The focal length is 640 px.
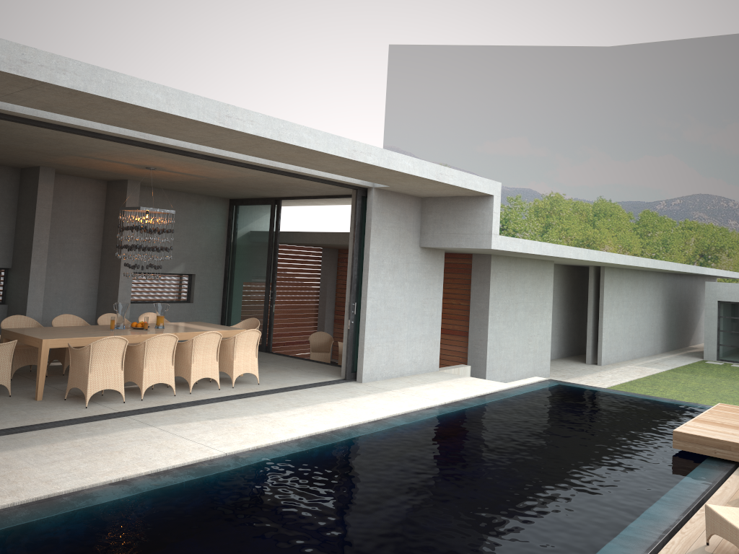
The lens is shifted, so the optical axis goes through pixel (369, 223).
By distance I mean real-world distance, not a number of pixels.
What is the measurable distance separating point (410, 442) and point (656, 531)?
9.17ft

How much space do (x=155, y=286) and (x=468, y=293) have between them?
22.3 ft

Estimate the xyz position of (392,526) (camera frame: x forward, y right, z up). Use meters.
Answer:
(4.80, 0.17, -2.28)

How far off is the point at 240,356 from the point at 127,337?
1647mm

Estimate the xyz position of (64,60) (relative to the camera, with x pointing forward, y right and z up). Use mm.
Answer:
(5285, -2527, 1353)

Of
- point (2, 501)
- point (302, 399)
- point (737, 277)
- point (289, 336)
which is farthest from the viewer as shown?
point (737, 277)

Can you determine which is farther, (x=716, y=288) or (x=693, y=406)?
(x=716, y=288)

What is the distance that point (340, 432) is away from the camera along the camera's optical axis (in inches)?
292

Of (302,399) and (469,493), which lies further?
(302,399)

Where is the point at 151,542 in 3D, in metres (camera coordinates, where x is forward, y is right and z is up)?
(4.30, -1.47, -2.15)

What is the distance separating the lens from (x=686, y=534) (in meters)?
4.96

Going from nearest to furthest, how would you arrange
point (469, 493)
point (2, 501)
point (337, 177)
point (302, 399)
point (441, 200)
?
1. point (2, 501)
2. point (469, 493)
3. point (302, 399)
4. point (337, 177)
5. point (441, 200)

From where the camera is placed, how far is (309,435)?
723cm

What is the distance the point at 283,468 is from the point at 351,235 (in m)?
5.43

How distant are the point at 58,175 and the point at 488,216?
769cm

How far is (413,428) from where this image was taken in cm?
781

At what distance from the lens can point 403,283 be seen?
1142 cm

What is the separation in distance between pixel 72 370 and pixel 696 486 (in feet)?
23.6

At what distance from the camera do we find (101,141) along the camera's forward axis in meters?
7.79

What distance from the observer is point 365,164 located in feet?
27.7

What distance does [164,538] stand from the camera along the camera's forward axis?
438cm

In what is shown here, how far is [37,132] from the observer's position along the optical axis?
24.4ft

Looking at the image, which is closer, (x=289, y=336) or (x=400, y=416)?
(x=400, y=416)
